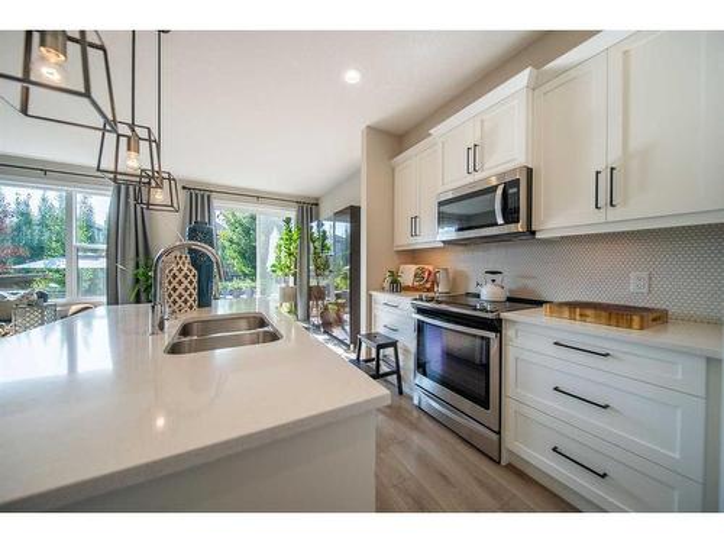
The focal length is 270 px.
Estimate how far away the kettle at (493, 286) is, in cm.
200.6
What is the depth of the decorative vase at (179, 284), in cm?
154.5
